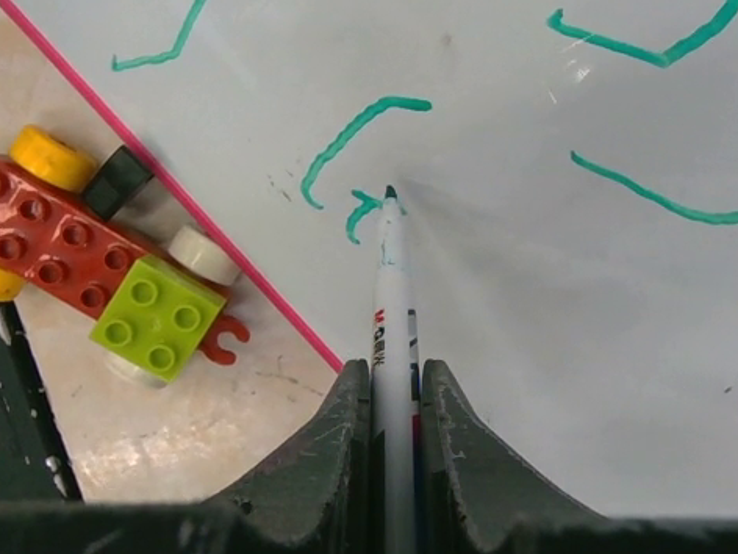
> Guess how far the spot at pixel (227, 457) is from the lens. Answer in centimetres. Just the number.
28.9
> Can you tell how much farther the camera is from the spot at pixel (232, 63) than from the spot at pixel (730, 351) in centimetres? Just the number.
3.4
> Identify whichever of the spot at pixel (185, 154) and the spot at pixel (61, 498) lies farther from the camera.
spot at pixel (61, 498)
